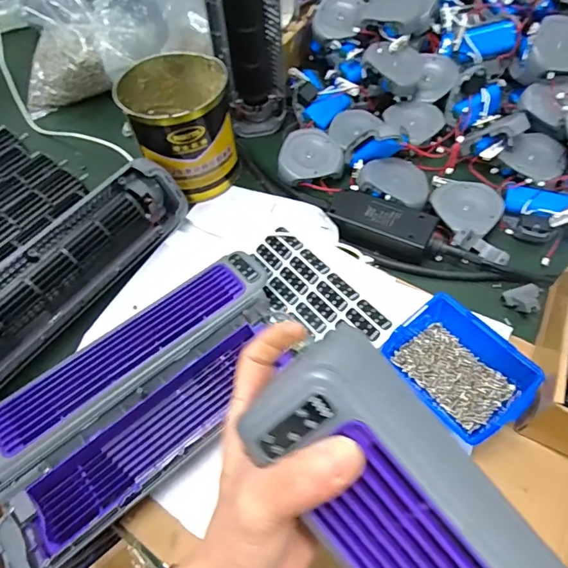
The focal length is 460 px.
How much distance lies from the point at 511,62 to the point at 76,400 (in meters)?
0.64

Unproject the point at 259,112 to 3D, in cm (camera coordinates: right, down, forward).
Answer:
(-3.3, -22.9, 60.9)

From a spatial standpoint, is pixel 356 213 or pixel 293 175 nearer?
pixel 356 213

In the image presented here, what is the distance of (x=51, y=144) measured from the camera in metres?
0.58

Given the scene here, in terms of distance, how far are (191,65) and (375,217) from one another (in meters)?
0.28

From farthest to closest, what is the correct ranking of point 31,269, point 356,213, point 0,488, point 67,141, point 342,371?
point 67,141, point 356,213, point 31,269, point 0,488, point 342,371

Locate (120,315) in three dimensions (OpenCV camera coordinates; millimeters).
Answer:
(-173, 34, 481)

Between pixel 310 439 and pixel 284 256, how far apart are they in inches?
11.70

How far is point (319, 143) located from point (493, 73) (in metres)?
0.25

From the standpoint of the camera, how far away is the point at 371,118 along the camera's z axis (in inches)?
22.93

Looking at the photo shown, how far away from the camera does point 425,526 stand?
0.20 metres

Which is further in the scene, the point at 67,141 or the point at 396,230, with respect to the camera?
the point at 67,141

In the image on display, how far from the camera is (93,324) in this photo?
45.5cm

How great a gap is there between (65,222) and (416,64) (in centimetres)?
46.6

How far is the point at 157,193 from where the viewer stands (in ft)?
1.64

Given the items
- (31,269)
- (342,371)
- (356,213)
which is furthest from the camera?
(356,213)

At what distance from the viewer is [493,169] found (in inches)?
21.99

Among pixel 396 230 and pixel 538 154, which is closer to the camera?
pixel 396 230

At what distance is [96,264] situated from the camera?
472 mm

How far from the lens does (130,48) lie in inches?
20.99

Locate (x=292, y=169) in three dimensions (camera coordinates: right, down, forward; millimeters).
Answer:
(10, -136, 542)

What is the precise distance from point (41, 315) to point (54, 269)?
0.05 m

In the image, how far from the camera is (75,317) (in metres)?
0.45
